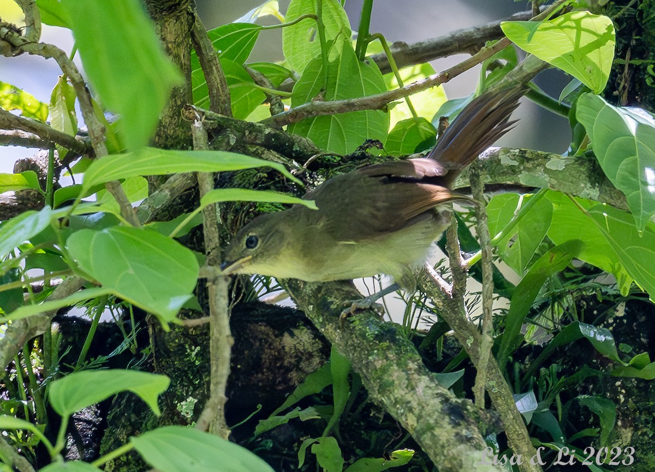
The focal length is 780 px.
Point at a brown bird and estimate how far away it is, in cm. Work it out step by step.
Location: (373, 210)
Endpoints: (226, 273), (523, 92)
Size in the image = sqrt((523 - 226)^2 + (273 - 92)^2) = 348 px
True size ≈ 19.8 cm
Depth = focal length * true size / size in the image = 780 * 19.8 / 348 = 44.4 cm
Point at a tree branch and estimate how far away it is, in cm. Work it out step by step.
Location: (381, 97)
Endpoints: (261, 123), (508, 44)
Size in the image = sqrt((508 - 261)^2 + (123 - 44)^2) = 259 px
True size ≈ 15.7 cm
Depth = focal length * true size / size in the image = 780 * 15.7 / 259 = 47.3 cm
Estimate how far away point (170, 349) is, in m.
0.441
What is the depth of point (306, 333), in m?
0.481
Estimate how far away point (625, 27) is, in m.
0.542
